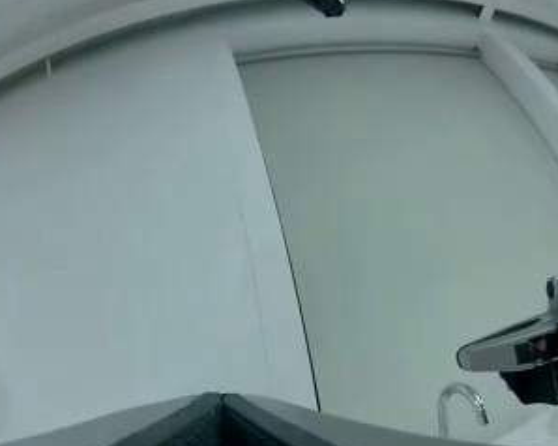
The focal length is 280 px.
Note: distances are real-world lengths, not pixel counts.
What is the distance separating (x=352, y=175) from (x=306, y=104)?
1.382 ft

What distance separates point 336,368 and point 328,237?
413mm

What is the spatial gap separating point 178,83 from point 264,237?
795 millimetres

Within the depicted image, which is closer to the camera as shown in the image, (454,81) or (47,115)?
(47,115)

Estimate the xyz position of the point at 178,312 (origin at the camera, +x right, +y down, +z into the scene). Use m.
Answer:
(-0.244, 0.220, 0.642)

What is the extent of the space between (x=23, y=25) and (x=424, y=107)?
217.4 centimetres

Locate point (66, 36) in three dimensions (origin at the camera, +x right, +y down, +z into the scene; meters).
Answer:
(-1.023, -1.011, 1.077)

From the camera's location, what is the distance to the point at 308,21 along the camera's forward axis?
1.333 metres

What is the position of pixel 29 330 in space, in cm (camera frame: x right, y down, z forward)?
(-71.4, 30.3, 57.8)

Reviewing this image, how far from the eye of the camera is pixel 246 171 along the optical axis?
0.853 metres

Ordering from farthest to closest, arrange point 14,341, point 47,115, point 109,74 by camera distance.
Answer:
point 109,74 → point 47,115 → point 14,341

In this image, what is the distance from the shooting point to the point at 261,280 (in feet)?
2.267

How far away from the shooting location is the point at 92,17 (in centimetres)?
107.2

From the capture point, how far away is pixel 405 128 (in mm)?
1221

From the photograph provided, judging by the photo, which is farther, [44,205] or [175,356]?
[44,205]

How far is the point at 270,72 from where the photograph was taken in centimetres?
136.3

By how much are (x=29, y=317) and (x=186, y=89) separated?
1.010 metres

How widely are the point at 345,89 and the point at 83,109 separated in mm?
1196

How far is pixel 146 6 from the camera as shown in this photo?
1131 mm

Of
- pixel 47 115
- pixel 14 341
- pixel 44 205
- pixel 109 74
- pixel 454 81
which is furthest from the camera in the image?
pixel 454 81

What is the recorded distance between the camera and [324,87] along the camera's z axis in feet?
4.331

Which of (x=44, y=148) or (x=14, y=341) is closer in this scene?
(x=14, y=341)

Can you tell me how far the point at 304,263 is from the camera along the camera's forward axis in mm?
901
